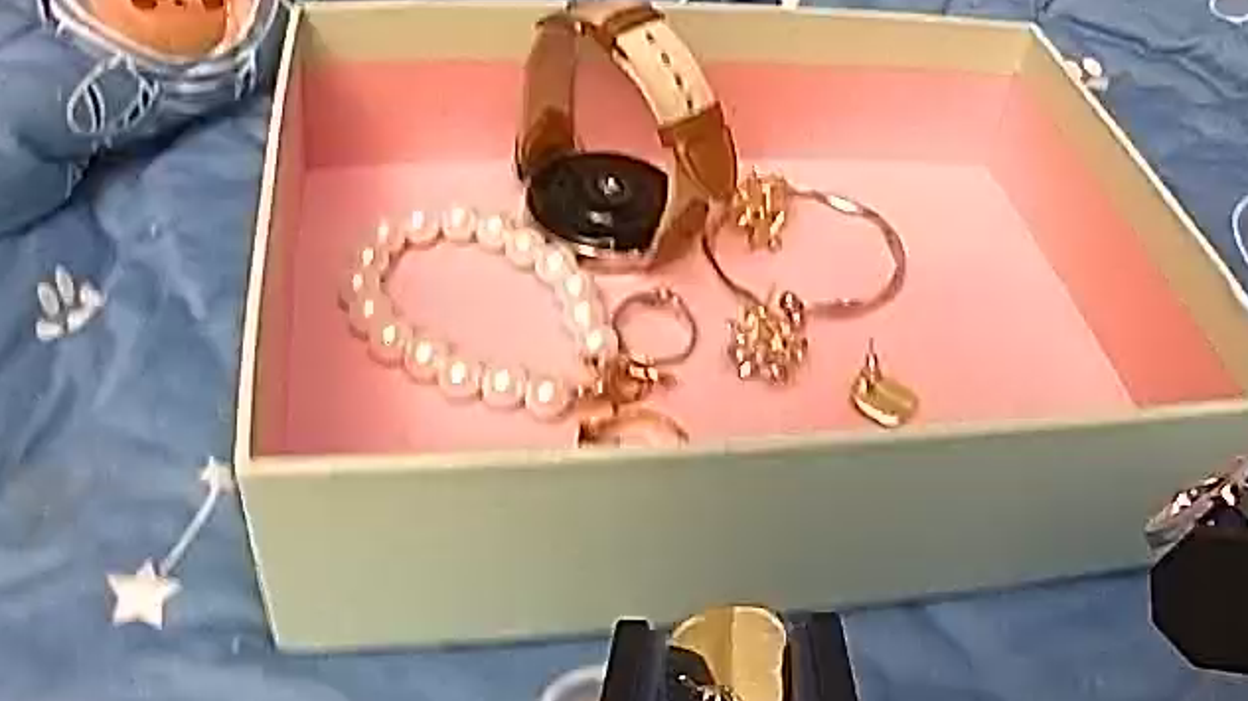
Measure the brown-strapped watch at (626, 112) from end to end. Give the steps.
Real size ~ 6.2 cm
Opposite edges: (626, 0), (626, 261)
Size in the image = 261 - 0 = 261 px
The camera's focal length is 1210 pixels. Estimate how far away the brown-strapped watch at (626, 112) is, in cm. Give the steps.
Distance from the camera = focal length * real size / size in the image = 1210 * 6.2 / 261 = 28.7 cm
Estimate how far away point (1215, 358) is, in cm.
25.0
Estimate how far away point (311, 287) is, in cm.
26.7
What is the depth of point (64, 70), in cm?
24.7
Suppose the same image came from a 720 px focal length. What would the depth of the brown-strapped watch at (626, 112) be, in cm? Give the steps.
Distance from the camera = focal length * real size / size in the image = 720 * 6.2 / 261 = 17.1 cm
